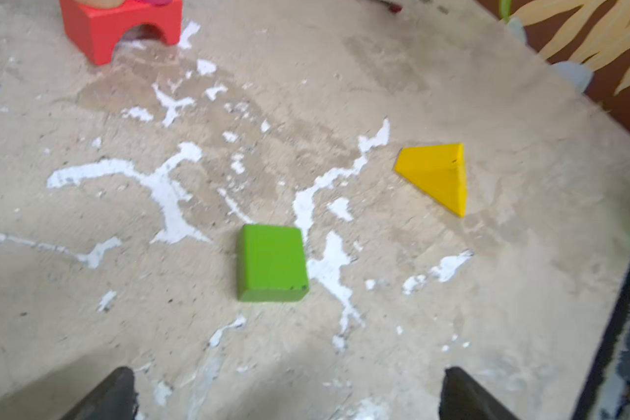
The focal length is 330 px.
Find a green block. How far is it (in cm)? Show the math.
Position in the image: (271, 261)
Edge pixels: (236, 263), (306, 263)
Span in pixels = 306 - 236 = 70 px
Physical span ≈ 3.2 cm
Depth = focal length · physical span / span in pixels = 330 · 3.2 / 70 = 15.1 cm
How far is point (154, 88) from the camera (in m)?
0.200
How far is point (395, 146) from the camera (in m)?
0.254
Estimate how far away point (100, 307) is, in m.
0.129
